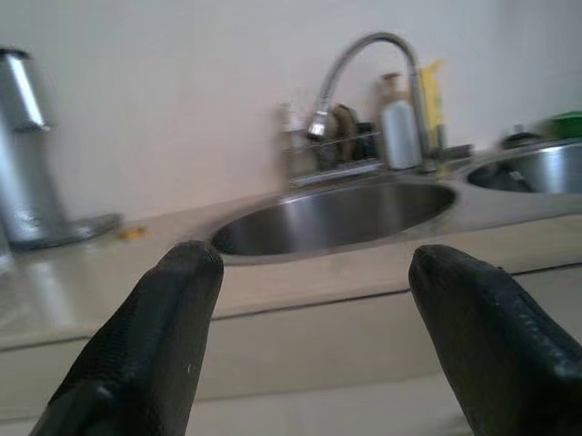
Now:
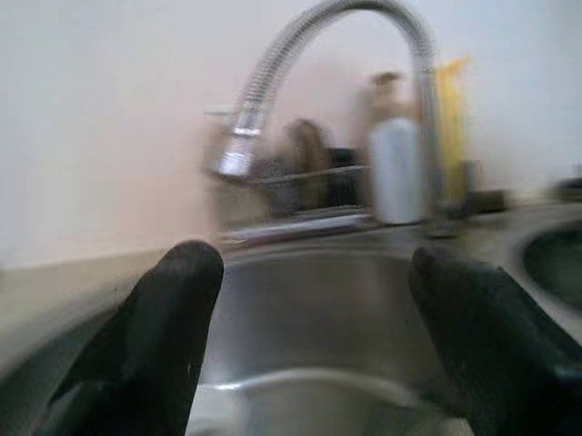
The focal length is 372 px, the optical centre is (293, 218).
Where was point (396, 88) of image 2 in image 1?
[397, 82]
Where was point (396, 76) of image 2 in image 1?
[397, 75]
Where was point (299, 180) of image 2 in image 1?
[339, 144]
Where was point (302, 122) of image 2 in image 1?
[340, 106]
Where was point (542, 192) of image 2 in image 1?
[492, 143]
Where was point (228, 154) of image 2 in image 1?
[314, 128]
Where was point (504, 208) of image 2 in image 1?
[469, 155]
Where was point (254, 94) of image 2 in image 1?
[323, 95]
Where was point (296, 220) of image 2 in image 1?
[337, 170]
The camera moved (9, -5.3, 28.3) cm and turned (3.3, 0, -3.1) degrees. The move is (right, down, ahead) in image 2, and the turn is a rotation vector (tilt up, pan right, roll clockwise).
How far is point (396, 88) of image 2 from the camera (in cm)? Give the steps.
Same point in image 1: (397, 82)
Lens distortion: small
Without the rotation = (397, 82) rotated by (-3.3, 0, 3.1) degrees = (402, 111)
Shift in y = 111 − 88 = 23 px
Pixels from centre = 111 − 218 = -107 px
Depth = (focal length × move down − pixels from centre × move ahead) / shift = (372 × (-5.3) − (-107) × 28.3) / 23 = (-1971.6 − (-3028.1)) / 23 = 1056.5 / 23 = 45.9 cm
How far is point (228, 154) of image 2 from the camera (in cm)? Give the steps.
Same point in image 1: (314, 128)
Lens distortion: small
Without the rotation = (314, 128) rotated by (-3.3, 0, 3.1) degrees = (318, 152)
Shift in x = 318 − 228 = 90 px
Pixels from centre = 318 − 293 = 25 px
Depth = (focal length × move right − pixels from centre × move ahead) / shift = (372 × 9 − 25 × 28.3) / 90 = (3348 − 707.5) / 90 = 2640.5 / 90 = 29.3 cm
